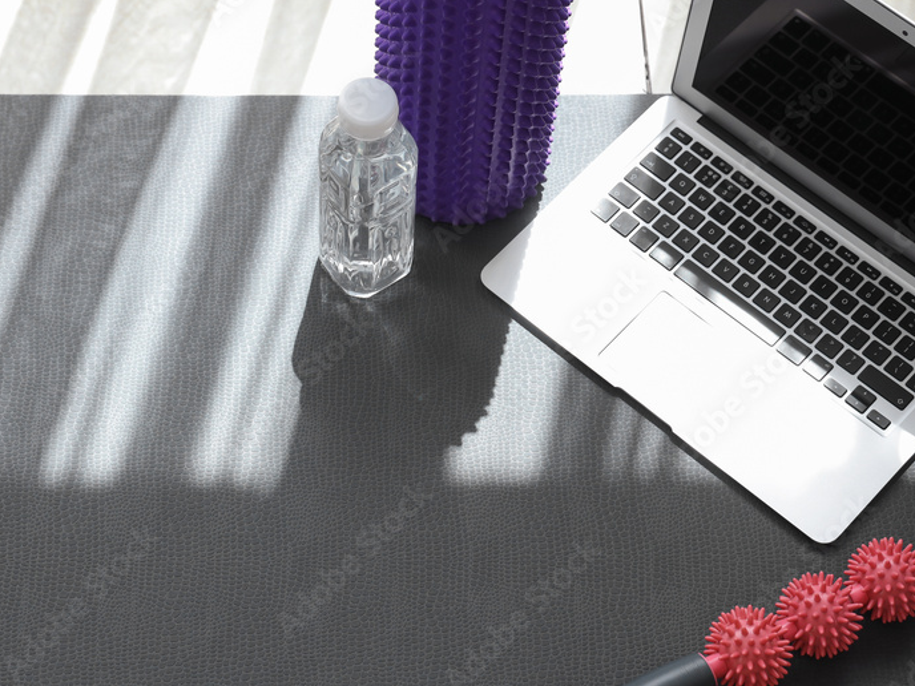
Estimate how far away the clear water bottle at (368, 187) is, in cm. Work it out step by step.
Edge pixels: (367, 78), (367, 297)
Physical span ≈ 18.4 cm
Span in the image = 297 - 78 = 219 px
Focal length ≈ 1320 px
Distance from the camera = focal length · physical span / span in the image = 1320 · 18.4 / 219 = 110.9 cm
